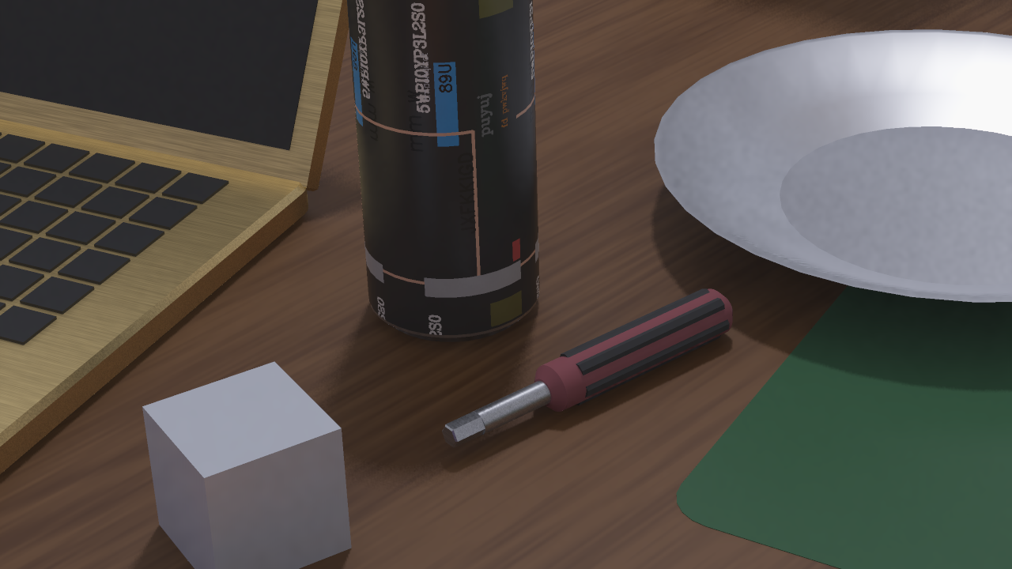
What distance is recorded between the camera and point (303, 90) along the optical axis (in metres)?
0.686

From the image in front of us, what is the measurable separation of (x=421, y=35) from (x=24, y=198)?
0.607 feet

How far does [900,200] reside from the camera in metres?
0.678

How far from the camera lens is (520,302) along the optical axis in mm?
618

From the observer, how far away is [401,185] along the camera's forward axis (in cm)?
59.0

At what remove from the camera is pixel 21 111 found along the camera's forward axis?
73.1 cm

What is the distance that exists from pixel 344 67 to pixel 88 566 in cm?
31.1

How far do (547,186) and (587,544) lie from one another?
7.87 inches

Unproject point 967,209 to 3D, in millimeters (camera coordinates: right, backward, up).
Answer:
(151, -671, 25)

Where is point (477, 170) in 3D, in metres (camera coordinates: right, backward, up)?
(-0.008, -0.586, 0.033)

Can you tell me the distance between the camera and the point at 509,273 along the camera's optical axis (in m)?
0.609

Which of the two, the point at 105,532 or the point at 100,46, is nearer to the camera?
the point at 105,532

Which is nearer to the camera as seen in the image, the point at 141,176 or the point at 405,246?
the point at 405,246

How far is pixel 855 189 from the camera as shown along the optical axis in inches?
27.01

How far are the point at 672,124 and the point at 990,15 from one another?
0.196 metres

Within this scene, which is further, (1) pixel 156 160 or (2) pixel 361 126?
(1) pixel 156 160

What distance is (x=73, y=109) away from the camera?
28.43 inches
